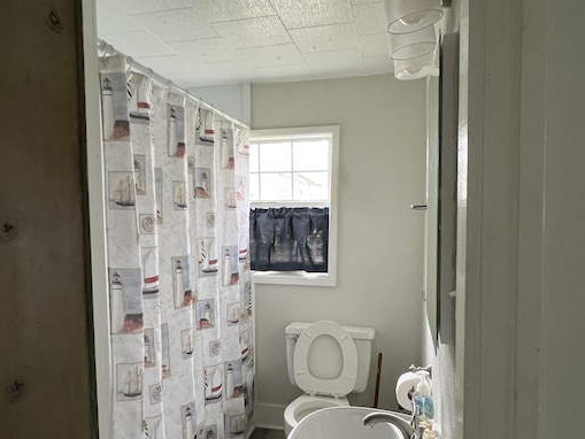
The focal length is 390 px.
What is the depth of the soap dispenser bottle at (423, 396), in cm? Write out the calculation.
Endpoints: (419, 371), (425, 421)
True span ≈ 16.4 cm
Span in the image = √((425 − 419)² + (421 − 371)²) = 50 px
Depth = focal length × true span ÷ span in the image = 390 × 16.4 ÷ 50 = 127.9 cm
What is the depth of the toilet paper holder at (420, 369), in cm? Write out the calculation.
Endpoints: (408, 367), (432, 373)
True span ≈ 9.2 cm
Span in the image = √((432 − 408)² + (373 − 367)²) = 25 px
Depth = focal length × true span ÷ span in the image = 390 × 9.2 ÷ 25 = 143.5 cm
